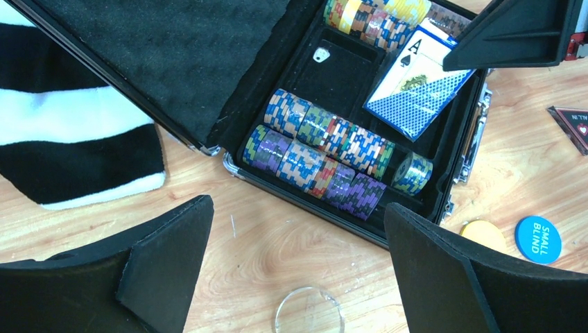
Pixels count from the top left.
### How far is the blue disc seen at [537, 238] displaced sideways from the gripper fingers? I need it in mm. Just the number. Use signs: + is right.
256

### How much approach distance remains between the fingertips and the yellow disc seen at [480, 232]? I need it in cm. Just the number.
7.3

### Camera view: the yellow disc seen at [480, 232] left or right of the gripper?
right

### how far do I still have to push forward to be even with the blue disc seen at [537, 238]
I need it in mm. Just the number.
70

